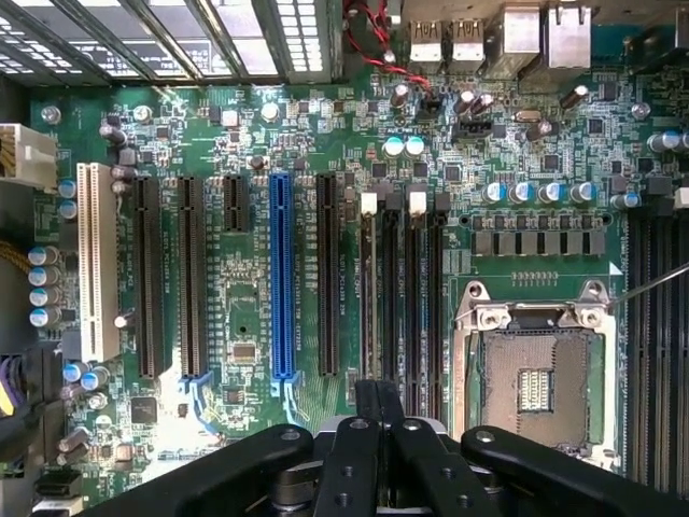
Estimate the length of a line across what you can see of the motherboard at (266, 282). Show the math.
Actual size ≈ 26.3 cm
Endpoints: (61, 296), (627, 260)
Size in pixels = √((627 − 61)² + (296 − 260)²) = 567 px
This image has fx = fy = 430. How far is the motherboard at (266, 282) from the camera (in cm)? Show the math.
Depth = focal length × actual size ÷ size in pixels = 430 × 26.3 ÷ 567 = 19.9 cm
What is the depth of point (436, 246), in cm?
19.2
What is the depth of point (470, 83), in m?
0.192
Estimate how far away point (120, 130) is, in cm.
19.0
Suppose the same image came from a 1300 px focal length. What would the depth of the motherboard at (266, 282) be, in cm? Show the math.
Depth = focal length × actual size ÷ size in pixels = 1300 × 26.3 ÷ 567 = 60.3 cm
